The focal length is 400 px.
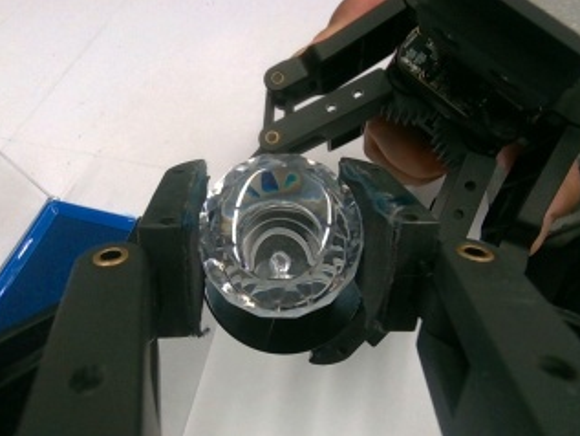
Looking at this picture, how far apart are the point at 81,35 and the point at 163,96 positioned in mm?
126

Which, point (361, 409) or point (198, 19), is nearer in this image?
point (361, 409)

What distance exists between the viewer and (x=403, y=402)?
0.200 meters

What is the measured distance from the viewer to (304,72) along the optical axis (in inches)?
5.72

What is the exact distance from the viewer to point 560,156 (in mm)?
133

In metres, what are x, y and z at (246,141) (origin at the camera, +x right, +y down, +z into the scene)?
(-0.033, -0.056, 0.294)

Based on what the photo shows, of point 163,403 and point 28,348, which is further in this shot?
point 163,403

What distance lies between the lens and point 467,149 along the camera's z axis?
0.471 feet

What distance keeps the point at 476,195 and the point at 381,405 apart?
0.386ft

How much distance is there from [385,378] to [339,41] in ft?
0.526

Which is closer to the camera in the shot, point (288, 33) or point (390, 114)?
point (390, 114)

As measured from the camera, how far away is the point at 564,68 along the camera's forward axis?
0.102 m

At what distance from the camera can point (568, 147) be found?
0.438 ft

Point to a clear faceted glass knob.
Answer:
(280, 237)

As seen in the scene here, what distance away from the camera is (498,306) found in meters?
0.065

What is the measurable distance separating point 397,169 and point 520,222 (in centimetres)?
5.7

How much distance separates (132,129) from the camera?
294 millimetres

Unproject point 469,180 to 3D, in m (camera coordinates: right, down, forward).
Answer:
(0.060, -0.013, 0.139)
